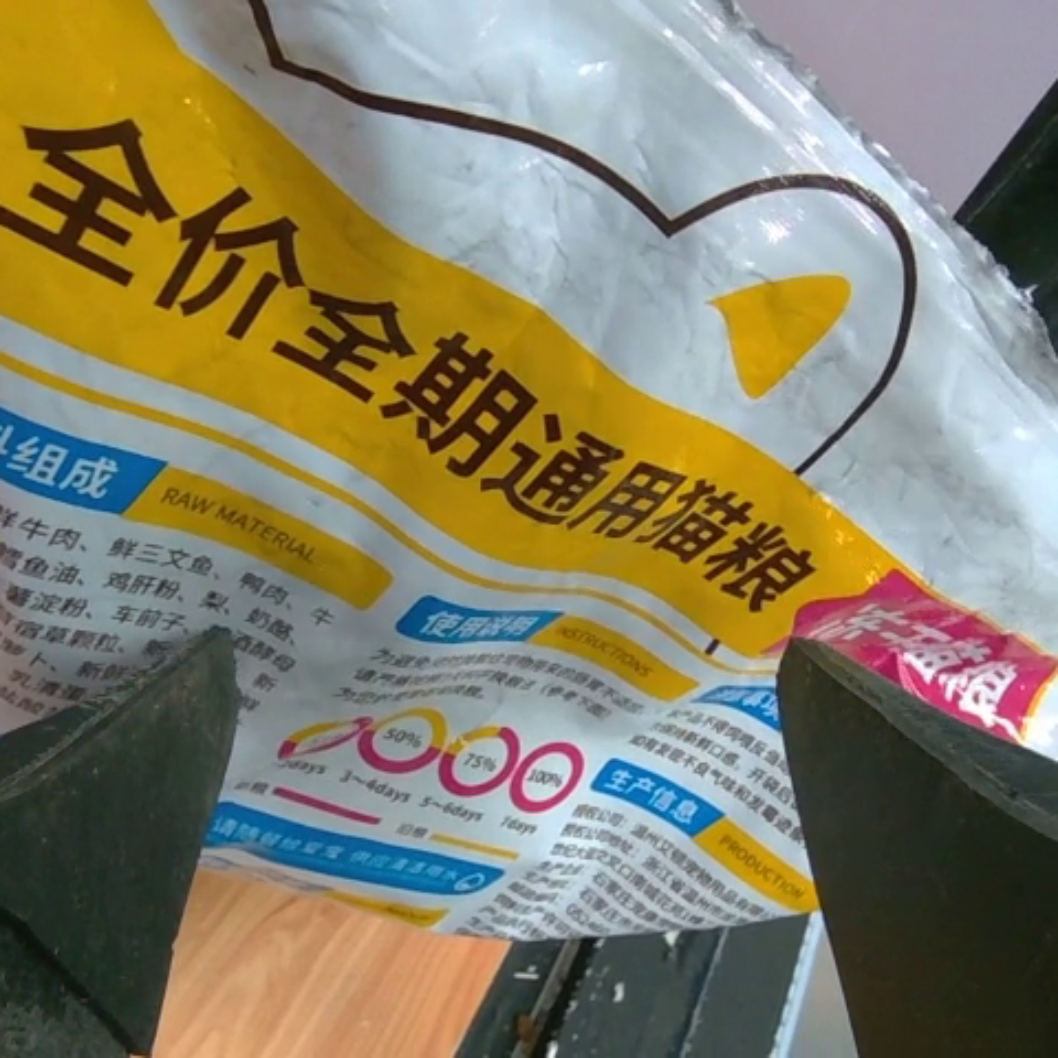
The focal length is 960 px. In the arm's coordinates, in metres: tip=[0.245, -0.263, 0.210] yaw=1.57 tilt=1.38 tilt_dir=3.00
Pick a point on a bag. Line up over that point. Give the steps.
Bag: at (411, 336)
Going straight down, the gripper lands at: (496, 653)
Gap right in the image ≈ -0.040 m
Gap up in the image ≈ 0.021 m
Image right, in the arm's axes = (cos(yaw), sin(yaw)) = (cos(1.57), sin(1.57)) = (0.001, 1.000)
Image up, in the arm's axes = (-sin(yaw), cos(yaw)) = (-1.000, 0.001)
Move = gap right * image right + gap up * image up = -0.040 * (0.001, 1.000) + 0.021 * (-1.000, 0.001) = (-0.021, -0.040) m
Goal = tip + move = (0.245, -0.263) + (-0.021, -0.040) = (0.224, -0.303) m
Length of the move = sqrt((-0.021)^2 + (-0.040)^2) = 0.045 m
Lined up to begin with (within 0.02 m)? 0.045 >= 0.02, so no
